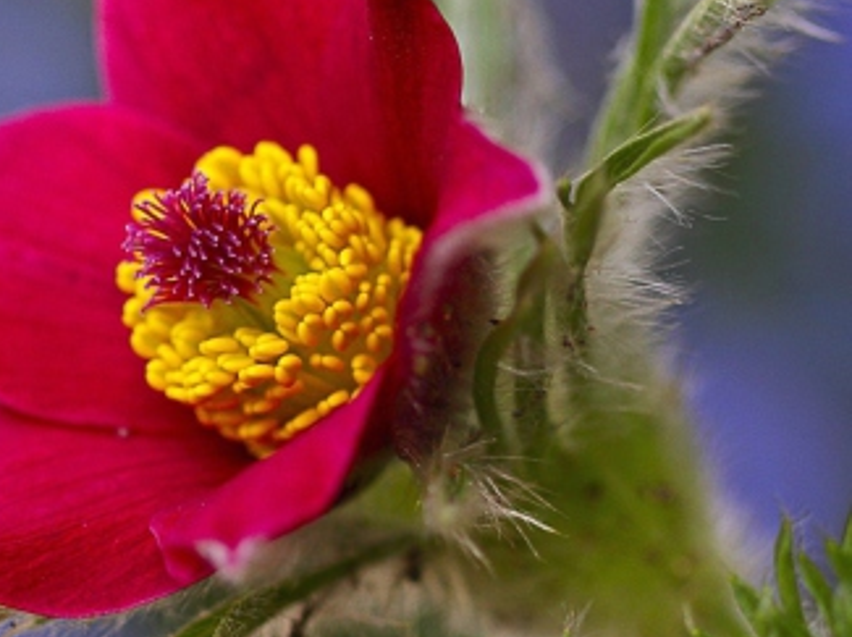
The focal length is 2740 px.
Operator: What depth would a depth sensor at the camera report for the dark flower core?
Options: 37 centimeters | 19 centimeters
Robot: 19 centimeters
Operator: What's the camera's distance to the yellow anther cluster?
Options: 20 centimeters | 11 centimeters | 35 centimeters | 6 centimeters
Robot: 20 centimeters
Operator: Estimate the real-world distance between point (x=334, y=197) and the yellow anther cluster at (x=289, y=315). Answer in cm. A rough figure will do.
Robot: 1 centimeter
Operator: How much distance separates the camera from point (x=45, y=161)?
Options: 21 centimeters | 11 centimeters
Robot: 21 centimeters
Operator: Estimate how far from the lens point (x=334, y=197) is.
Options: 35 centimeters | 11 centimeters | 20 centimeters
Robot: 20 centimeters
Operator: From the camera, how far is point (x=250, y=412)?
Options: 11 centimeters | 20 centimeters
Robot: 20 centimeters
Operator: Could you tell me how far apart point (x=614, y=433) and the dark flower core at (x=200, y=245) really are?
Options: 2 centimeters | 6 centimeters | 3 centimeters
Robot: 3 centimeters
Operator: Say how far point (x=250, y=412) is from point (x=45, y=161). Answer in cm. A rough figure will do.
Robot: 3 centimeters
